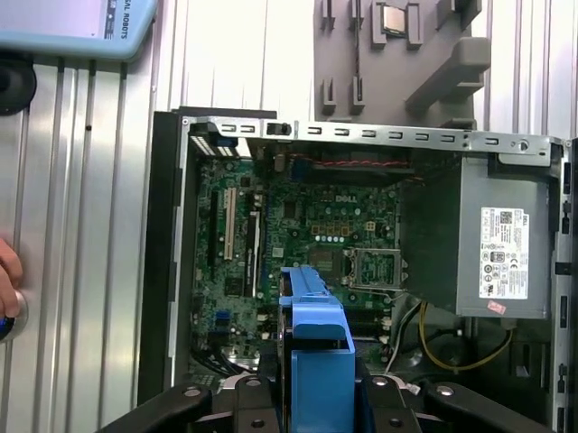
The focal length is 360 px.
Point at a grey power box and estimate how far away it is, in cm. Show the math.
Location: (501, 244)
Edge pixels: (475, 156), (475, 316)
Size in the image = 316 - 156 = 160 px
Real size ≈ 13.7 cm
Distance from the camera = focal length · real size / size in the image = 360 · 13.7 / 160 = 30.8 cm
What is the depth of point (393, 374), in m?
0.43
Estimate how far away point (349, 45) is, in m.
0.46
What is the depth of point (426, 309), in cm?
45.2
